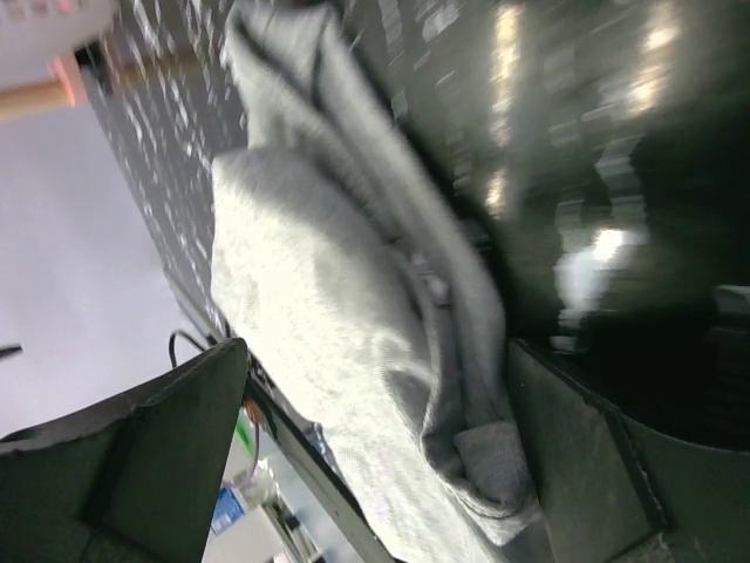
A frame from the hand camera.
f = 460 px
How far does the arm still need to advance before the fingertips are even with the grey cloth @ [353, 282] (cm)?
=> 1.9 centimetres
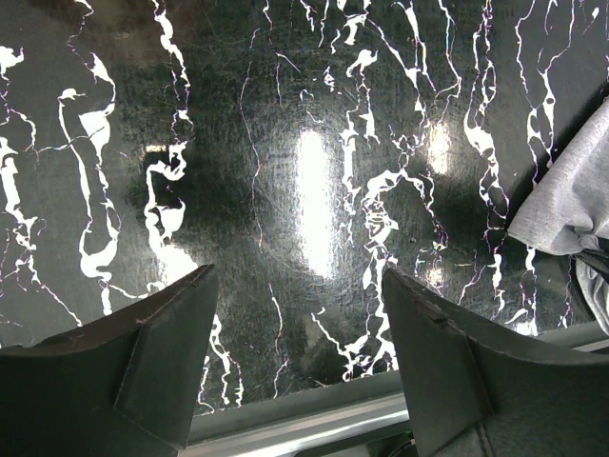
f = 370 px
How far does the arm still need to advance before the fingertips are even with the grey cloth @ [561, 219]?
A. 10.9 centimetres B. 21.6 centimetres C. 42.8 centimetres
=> A
